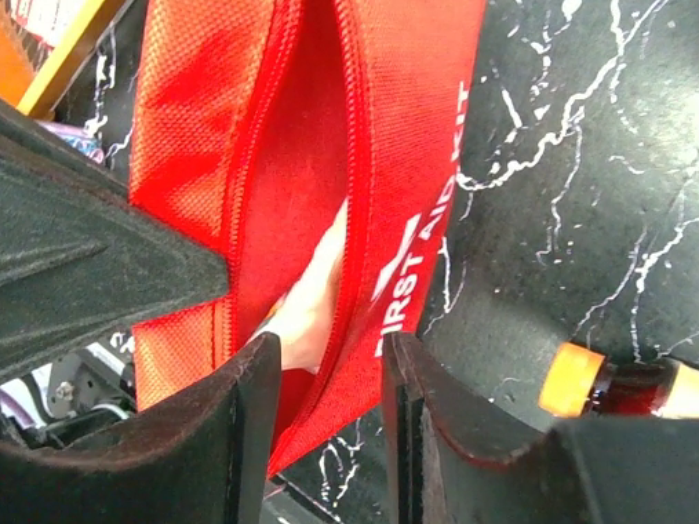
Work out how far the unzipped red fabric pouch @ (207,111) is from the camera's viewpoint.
0.121 meters
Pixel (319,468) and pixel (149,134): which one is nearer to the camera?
pixel (149,134)
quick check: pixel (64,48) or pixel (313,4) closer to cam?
pixel (313,4)
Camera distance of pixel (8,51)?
0.398 meters
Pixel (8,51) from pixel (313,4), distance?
0.382 meters
